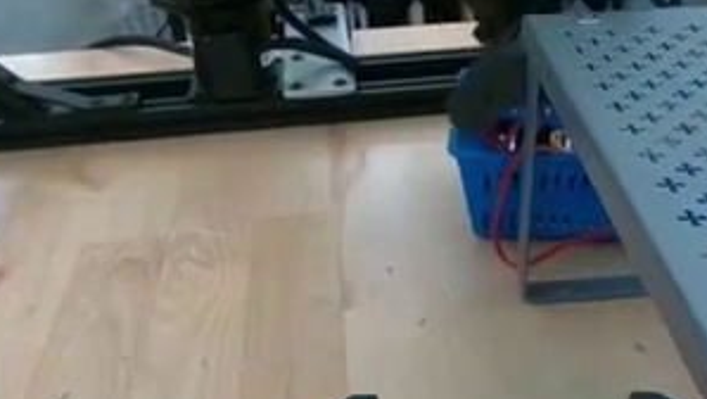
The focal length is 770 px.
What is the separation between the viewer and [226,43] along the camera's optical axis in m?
0.530

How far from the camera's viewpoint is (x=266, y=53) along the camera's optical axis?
55.6 cm

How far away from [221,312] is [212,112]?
20.5 cm

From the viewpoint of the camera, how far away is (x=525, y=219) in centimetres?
34.8

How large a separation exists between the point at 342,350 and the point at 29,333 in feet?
0.506

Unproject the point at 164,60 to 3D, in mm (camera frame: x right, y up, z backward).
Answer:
(-149, 109, -651)

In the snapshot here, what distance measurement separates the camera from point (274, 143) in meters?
0.536

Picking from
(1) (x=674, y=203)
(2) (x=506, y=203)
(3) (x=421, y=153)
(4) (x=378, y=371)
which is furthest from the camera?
(3) (x=421, y=153)

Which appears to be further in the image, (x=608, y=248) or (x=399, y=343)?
(x=608, y=248)

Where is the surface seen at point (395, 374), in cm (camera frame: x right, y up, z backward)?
(1.9, -7.7, -33.5)

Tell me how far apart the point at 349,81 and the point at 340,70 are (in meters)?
0.017

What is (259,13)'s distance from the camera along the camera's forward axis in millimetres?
533

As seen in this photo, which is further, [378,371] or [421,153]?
[421,153]

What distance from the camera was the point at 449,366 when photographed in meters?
0.336

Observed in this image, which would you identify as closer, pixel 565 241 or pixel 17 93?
pixel 565 241

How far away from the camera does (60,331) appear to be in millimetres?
380

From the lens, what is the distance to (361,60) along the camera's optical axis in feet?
1.932

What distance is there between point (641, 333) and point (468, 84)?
139mm

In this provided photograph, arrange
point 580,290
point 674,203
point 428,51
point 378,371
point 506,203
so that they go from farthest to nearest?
point 428,51, point 506,203, point 580,290, point 378,371, point 674,203

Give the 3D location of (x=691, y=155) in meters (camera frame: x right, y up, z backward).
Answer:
(0.090, 0.012, -0.200)

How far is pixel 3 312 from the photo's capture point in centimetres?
39.7

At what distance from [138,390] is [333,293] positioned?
0.340ft

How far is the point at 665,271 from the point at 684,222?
18mm
